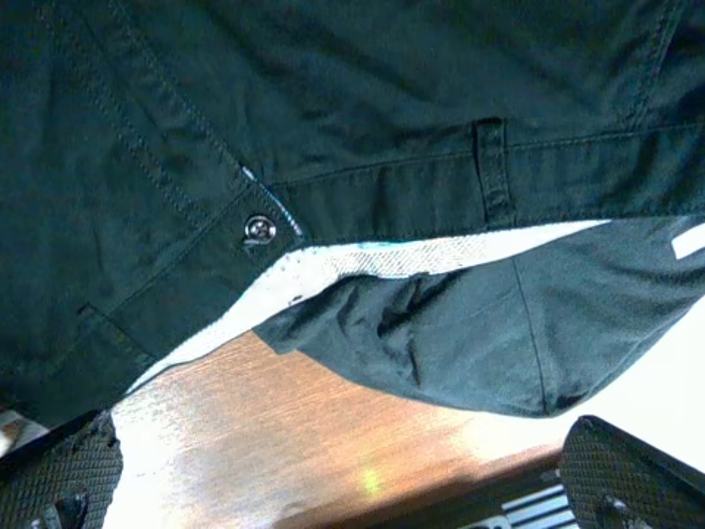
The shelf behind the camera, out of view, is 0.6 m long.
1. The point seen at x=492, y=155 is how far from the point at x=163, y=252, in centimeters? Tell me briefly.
17.0cm or so.
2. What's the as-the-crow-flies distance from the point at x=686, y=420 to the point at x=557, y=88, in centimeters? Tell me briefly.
About 28.9cm apart.
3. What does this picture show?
A close view of dark clothing lying on a wood-grain surface, with parts of a gripper at the bottom corners.
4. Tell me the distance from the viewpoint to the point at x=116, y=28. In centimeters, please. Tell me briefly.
I'd estimate 21.0cm.
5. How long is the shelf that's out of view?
0.6 m
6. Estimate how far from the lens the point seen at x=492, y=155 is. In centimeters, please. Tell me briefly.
Its depth is about 22.5cm.
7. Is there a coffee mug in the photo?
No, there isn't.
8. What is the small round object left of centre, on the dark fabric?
A button
